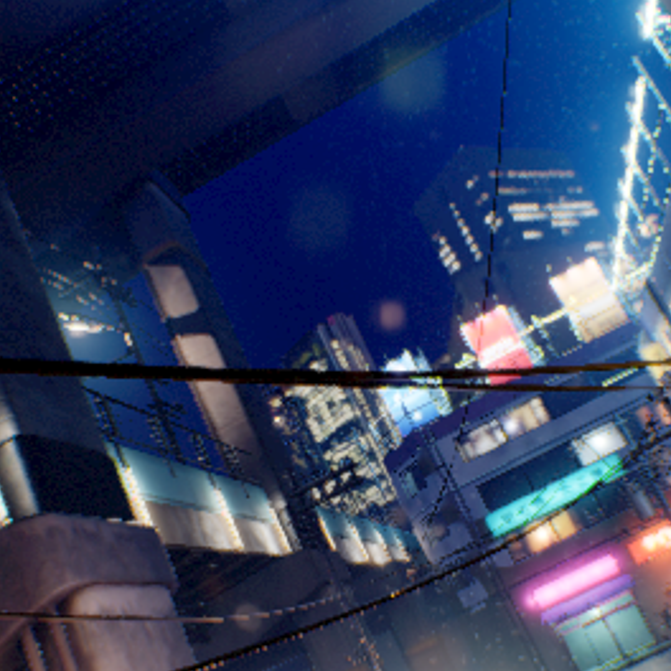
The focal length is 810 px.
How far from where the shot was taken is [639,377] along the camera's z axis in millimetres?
42762

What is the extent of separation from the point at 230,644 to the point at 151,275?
45.6ft

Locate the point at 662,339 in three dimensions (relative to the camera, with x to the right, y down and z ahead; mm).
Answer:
(12394, 318, 30325)

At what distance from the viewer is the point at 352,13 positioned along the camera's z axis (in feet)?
95.2

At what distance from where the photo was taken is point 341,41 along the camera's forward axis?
98.2 feet

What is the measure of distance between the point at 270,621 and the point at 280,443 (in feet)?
23.1

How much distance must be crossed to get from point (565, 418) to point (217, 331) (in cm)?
2162

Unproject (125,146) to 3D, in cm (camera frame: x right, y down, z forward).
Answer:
(-714, -624, 2991)

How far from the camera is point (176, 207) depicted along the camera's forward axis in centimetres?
3448

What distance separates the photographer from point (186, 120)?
3008cm

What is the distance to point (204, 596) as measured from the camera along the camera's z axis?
25.8m

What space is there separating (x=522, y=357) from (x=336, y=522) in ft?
57.1

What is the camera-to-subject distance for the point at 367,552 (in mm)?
37452

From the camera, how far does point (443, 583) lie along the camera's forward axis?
44693 mm

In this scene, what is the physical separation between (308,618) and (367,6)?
806 inches

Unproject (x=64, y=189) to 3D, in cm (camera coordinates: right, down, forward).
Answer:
(-946, -486, 3047)

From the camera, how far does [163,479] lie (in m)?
20.6
